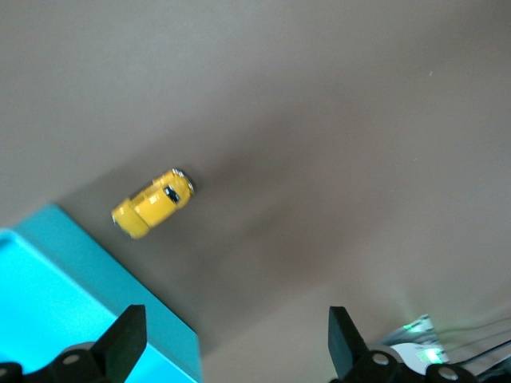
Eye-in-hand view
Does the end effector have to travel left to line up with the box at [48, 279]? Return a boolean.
True
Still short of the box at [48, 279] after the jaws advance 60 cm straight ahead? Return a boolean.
False
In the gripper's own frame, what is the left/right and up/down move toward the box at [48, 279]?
Left by 28.0 cm; down by 7.7 cm
